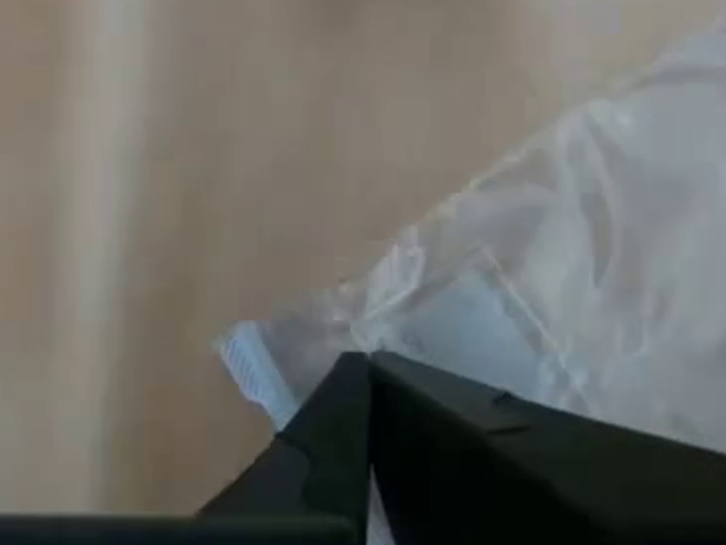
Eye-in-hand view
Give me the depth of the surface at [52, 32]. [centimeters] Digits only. 11
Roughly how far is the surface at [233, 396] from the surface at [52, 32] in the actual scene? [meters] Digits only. 0.07
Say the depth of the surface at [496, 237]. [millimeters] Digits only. 110
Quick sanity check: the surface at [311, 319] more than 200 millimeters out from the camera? No
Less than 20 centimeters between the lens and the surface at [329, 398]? Yes
